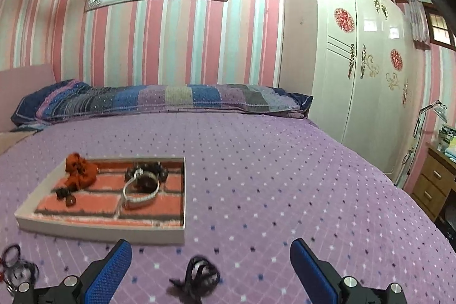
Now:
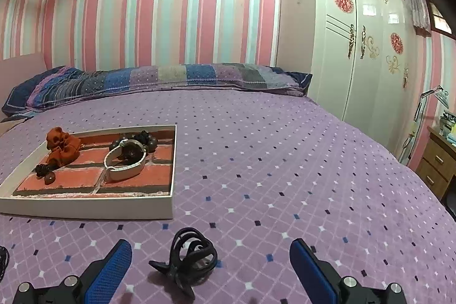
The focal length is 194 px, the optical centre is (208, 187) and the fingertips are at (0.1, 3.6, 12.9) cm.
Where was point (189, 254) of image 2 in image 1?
[198, 274]
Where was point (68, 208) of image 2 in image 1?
[92, 231]
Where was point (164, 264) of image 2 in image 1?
[179, 281]
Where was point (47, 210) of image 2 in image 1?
[72, 232]
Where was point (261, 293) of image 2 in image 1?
[252, 303]
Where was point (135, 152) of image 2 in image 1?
[150, 182]
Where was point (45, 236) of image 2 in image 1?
[74, 255]
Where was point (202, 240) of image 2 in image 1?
[209, 265]
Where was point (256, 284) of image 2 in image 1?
[249, 296]
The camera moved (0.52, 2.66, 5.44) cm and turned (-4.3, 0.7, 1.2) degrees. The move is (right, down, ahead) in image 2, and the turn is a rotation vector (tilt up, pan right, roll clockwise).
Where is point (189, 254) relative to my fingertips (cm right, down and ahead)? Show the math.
In image 1: (198, 274)
Lens distortion: small
Corrected for the turn = (198, 274) rotated by (4.3, -0.7, -1.2) degrees = (198, 257)
Disparity in x = 198 - 189 = 9 px, too small to triangulate
Estimated depth ≈ 13.2 cm
Right of the camera ≈ -1.4 cm
Down from the camera ≈ 4.8 cm
Offset = (right, down, depth) - fingertips = (-1.4, 4.8, 13.2) - (0.1, 3.6, 12.9) = (-1.5, 1.2, 0.3) cm
Would the fingertips close on that exact spot? maybe
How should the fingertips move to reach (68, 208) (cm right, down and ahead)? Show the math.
In image 1: (92, 231)
Lens distortion: too large to triangulate
Estimated depth ≈ 19.0 cm
Right of the camera ≈ -17.1 cm
Down from the camera ≈ 2.6 cm
Offset = (right, down, depth) - fingertips = (-17.1, 2.6, 19.0) - (0.1, 3.6, 12.9) = (-17.2, -1.0, 6.1) cm
Would the fingertips close on that exact spot? no
